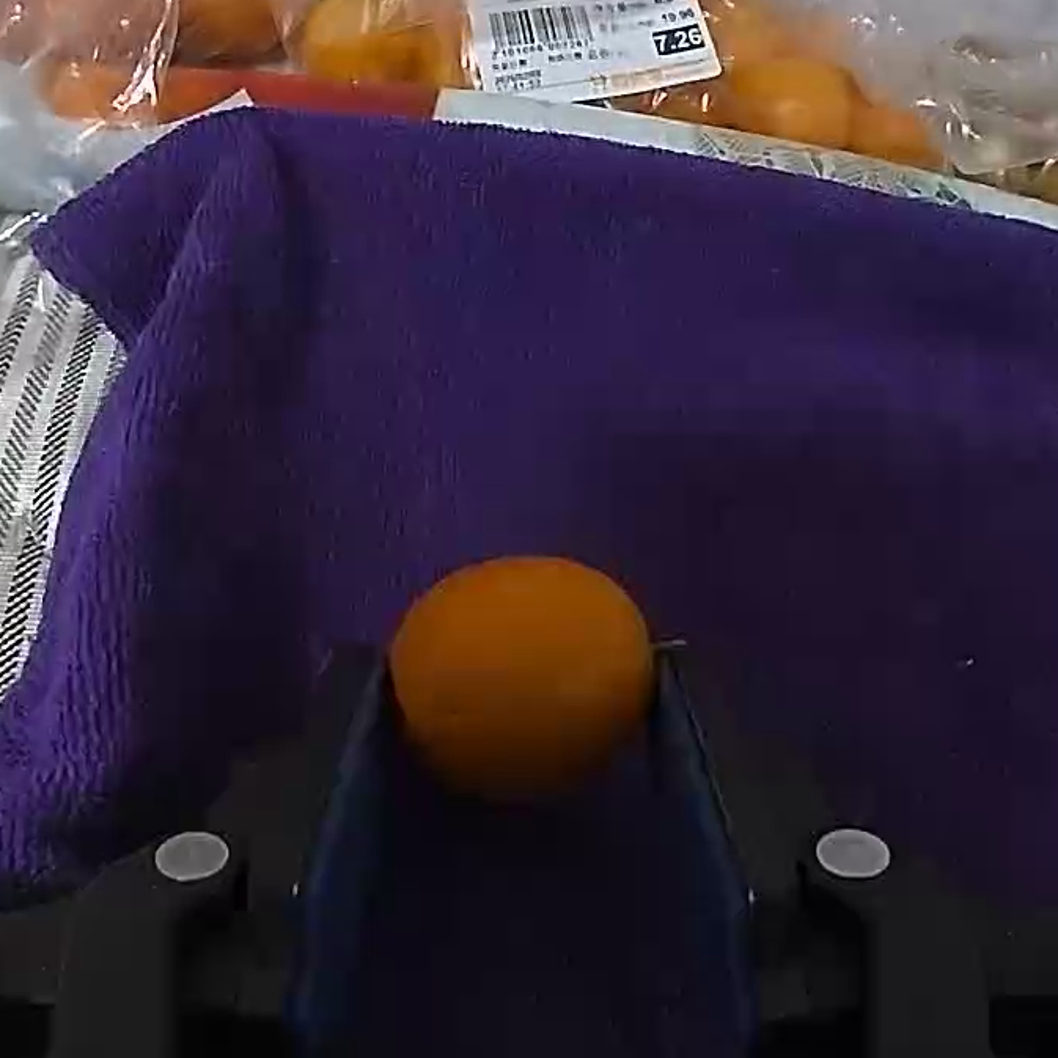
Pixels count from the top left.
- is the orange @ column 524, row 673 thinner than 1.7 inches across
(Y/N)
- Y
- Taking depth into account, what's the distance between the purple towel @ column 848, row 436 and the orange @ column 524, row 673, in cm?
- around 10.4 centimeters
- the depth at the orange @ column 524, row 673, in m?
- around 0.105 meters
